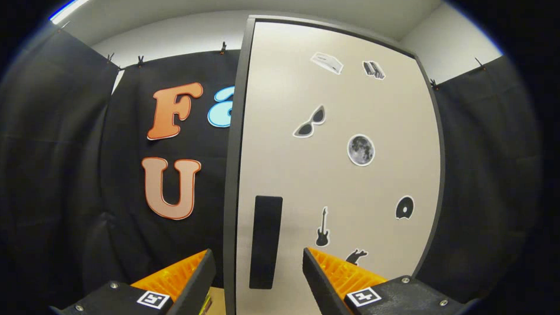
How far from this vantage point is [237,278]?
192mm

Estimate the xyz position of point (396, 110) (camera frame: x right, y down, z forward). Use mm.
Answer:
(186, -88, 261)

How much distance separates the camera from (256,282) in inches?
7.62

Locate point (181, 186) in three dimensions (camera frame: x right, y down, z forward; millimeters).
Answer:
(-411, 138, 727)

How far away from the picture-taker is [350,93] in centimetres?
25.1

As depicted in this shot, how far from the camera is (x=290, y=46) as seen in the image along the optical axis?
248 mm

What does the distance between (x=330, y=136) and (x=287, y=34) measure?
20.4 centimetres

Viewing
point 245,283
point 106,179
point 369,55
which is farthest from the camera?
point 106,179

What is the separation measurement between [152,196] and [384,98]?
927 mm

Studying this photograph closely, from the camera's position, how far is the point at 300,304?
0.650ft

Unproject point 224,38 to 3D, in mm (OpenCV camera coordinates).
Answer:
(-309, -851, 936)

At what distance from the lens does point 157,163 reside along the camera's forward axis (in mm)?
742

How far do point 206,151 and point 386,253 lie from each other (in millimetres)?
719

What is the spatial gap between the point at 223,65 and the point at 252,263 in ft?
3.128

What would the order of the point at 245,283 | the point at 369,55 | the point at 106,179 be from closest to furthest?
the point at 245,283
the point at 369,55
the point at 106,179

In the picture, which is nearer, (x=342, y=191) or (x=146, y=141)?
(x=342, y=191)

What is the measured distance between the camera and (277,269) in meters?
0.202

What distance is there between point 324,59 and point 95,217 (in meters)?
1.182

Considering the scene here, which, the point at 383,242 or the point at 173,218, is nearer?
the point at 383,242

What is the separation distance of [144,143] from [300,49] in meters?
0.842

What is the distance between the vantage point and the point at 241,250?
0.651 ft

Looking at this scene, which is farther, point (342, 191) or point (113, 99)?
point (113, 99)

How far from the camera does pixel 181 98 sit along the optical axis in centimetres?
78.3
